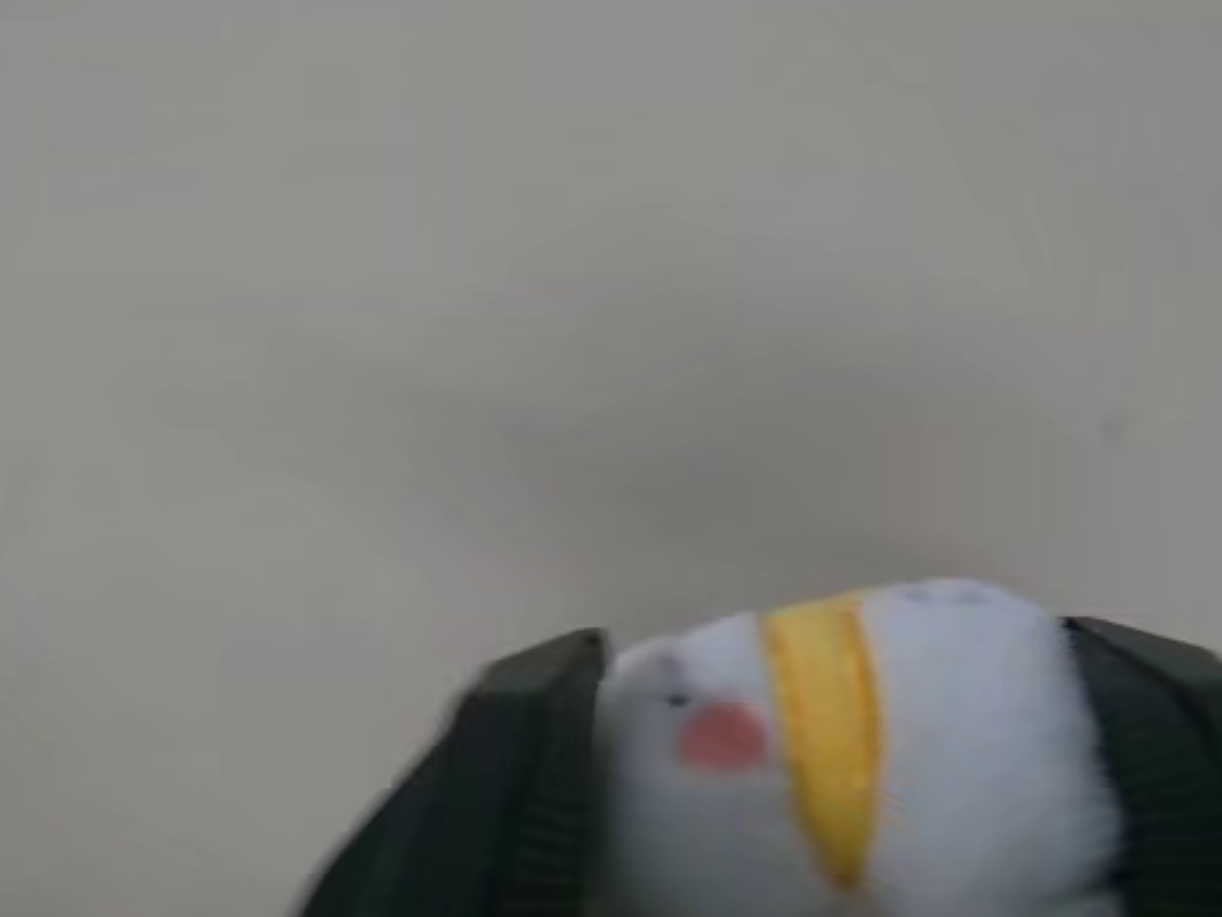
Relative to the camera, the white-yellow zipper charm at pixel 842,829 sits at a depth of 8 cm.
